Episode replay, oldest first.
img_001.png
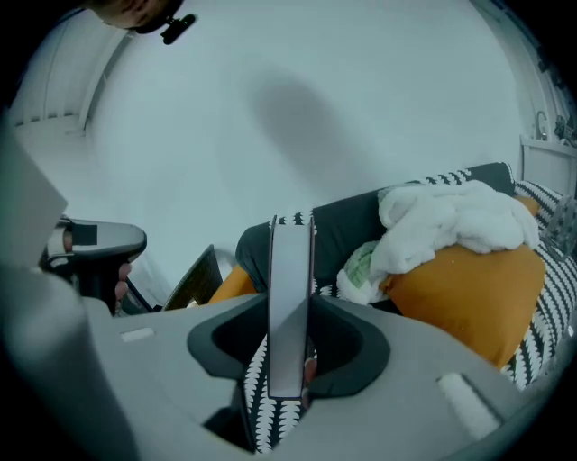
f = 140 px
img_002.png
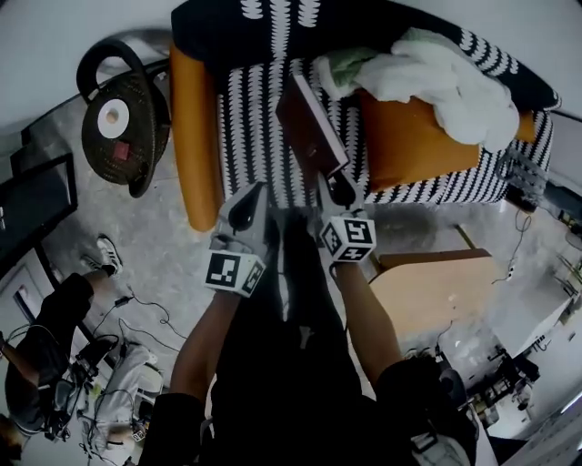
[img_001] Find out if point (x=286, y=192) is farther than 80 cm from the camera no
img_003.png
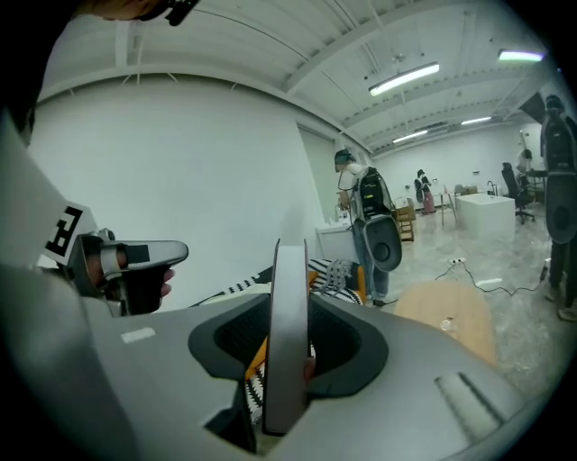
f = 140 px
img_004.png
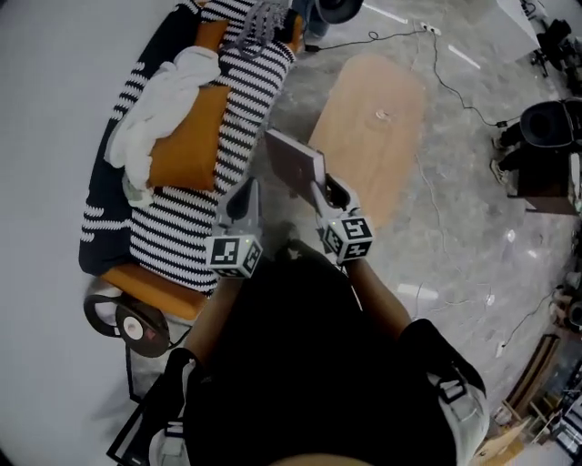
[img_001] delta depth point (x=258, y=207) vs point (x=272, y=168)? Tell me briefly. I'd say 7.2 cm.
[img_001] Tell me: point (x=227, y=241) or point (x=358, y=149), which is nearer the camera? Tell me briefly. It looks like point (x=358, y=149) is nearer.
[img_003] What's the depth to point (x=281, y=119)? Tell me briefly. Estimated at 154.4 cm.
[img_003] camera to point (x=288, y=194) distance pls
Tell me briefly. Maybe 145.1 cm.
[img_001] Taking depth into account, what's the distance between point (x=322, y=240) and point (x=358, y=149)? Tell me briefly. Approximately 34.2 cm.
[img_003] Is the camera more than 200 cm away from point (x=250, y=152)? no
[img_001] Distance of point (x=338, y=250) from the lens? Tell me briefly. It's roughly 44.9 cm from the lens.
